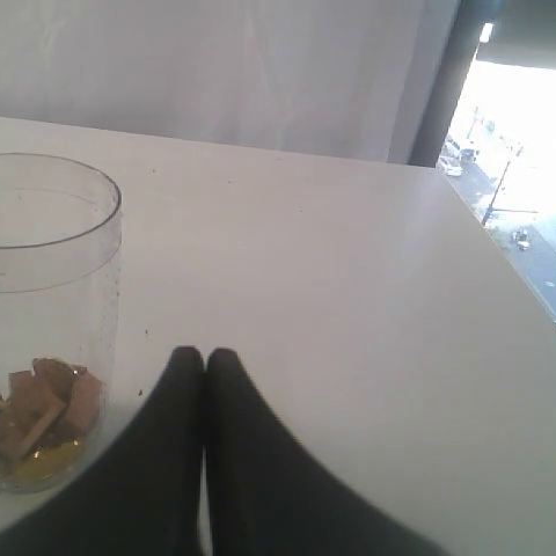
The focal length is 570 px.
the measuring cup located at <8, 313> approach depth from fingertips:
8.6 cm.
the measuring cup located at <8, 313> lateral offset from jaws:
Left: 6.9 cm.
